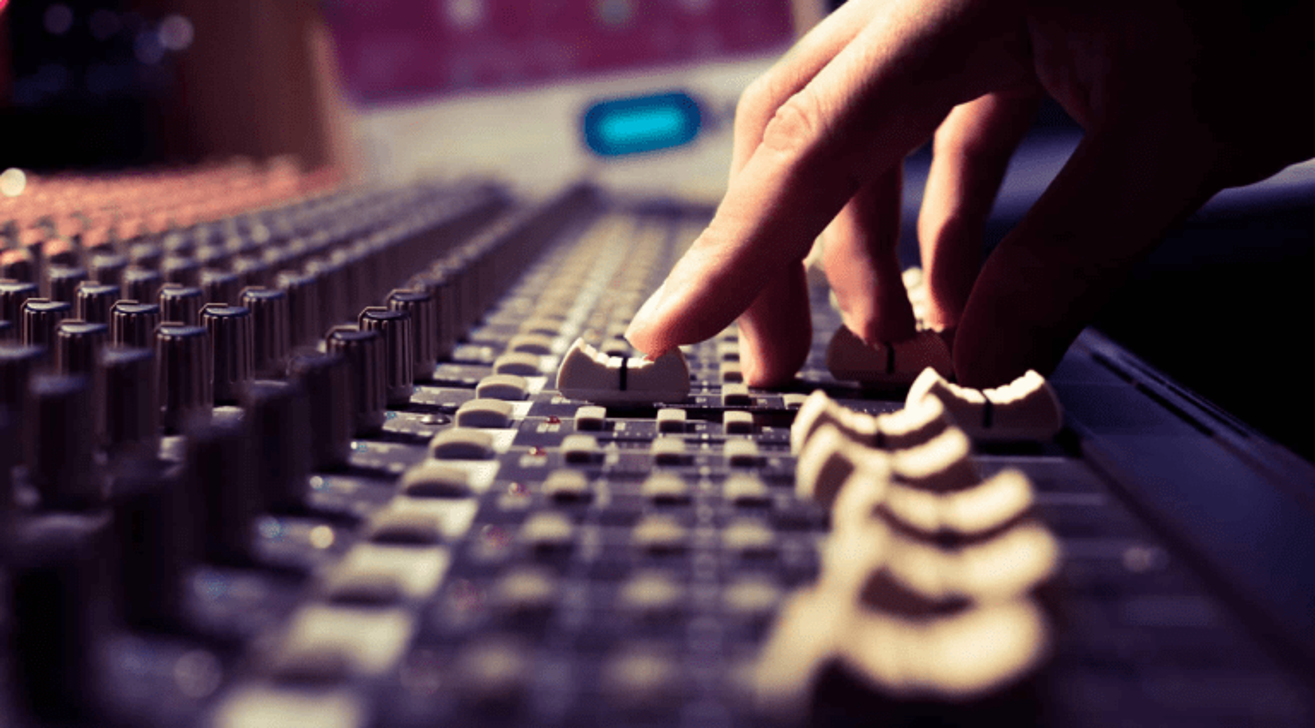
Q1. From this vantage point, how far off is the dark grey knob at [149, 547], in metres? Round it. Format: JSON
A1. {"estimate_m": 0.18}

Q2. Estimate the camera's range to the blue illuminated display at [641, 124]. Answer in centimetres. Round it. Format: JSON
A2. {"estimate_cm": 76}

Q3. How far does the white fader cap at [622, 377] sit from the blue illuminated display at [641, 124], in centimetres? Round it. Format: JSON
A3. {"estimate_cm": 52}

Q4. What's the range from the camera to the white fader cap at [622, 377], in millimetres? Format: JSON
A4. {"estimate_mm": 257}

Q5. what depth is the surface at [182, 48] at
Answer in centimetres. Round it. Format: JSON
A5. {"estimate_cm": 67}

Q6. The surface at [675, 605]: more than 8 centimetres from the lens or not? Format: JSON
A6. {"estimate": true}

